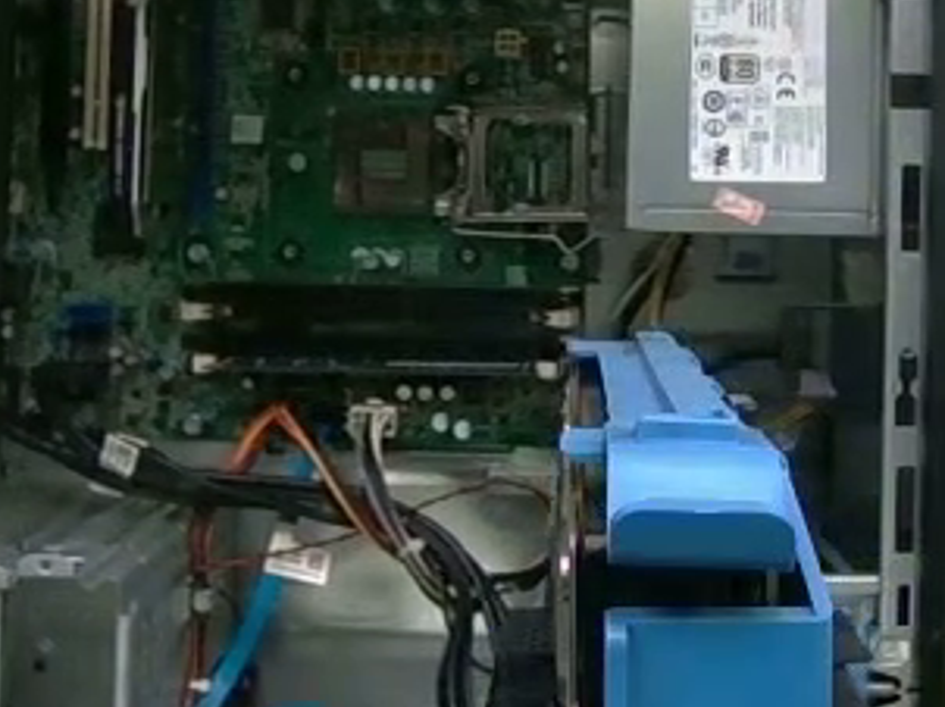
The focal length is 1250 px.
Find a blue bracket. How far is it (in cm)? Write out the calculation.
Location: (715, 692)
Endpoints: (606, 631), (830, 611)
Apparent span = sqrt((830 - 606)^2 + (631 - 611)^2) = 225 px
Real span: about 2.1 cm
Depth = focal length * real span / apparent span = 1250 * 2.1 / 225 = 11.7 cm
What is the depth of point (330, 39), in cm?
52.5
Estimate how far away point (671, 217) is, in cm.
38.7
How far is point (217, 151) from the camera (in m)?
0.523
